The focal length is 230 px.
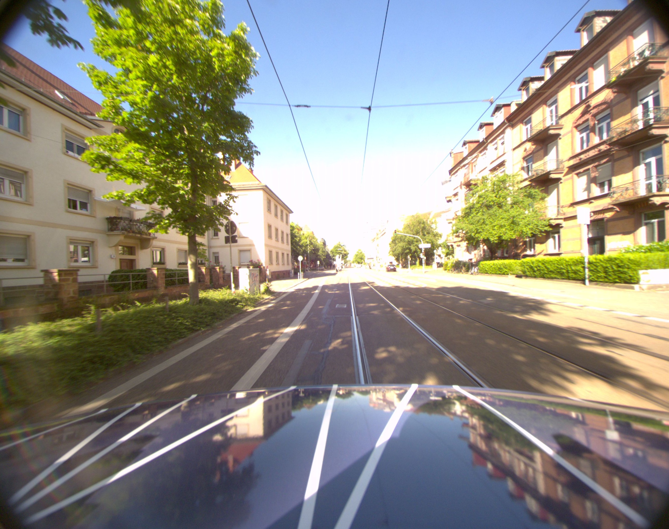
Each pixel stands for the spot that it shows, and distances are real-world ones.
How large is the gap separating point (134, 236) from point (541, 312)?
21483 mm

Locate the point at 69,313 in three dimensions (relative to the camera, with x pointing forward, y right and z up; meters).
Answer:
(7.30, -8.29, -1.43)

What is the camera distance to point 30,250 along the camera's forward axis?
433 inches

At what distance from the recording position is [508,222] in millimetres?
19050

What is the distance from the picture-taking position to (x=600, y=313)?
24.0 ft

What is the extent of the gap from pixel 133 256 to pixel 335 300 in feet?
49.2

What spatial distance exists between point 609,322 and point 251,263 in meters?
24.9

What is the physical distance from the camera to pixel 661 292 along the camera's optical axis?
30.3 feet

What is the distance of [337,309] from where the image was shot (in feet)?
30.4

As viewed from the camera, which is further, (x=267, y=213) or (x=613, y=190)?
(x=267, y=213)

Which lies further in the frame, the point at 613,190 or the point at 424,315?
the point at 613,190

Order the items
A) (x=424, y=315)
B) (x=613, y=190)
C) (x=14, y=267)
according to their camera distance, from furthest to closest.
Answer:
(x=613, y=190), (x=14, y=267), (x=424, y=315)

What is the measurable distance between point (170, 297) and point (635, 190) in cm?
2641

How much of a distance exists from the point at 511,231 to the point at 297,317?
18.4m

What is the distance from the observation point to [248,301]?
409 inches

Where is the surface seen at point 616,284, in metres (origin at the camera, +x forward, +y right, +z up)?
(10.10, 12.08, -0.74)

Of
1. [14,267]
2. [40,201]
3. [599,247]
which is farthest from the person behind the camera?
[599,247]

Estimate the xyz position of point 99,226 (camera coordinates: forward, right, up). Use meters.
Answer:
(14.03, -14.13, 2.44)

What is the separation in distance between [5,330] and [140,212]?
1343 cm

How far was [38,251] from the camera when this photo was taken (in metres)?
11.3

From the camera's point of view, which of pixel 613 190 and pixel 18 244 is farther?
pixel 613 190

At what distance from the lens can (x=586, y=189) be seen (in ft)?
56.0

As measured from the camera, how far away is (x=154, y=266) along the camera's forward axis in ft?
58.7
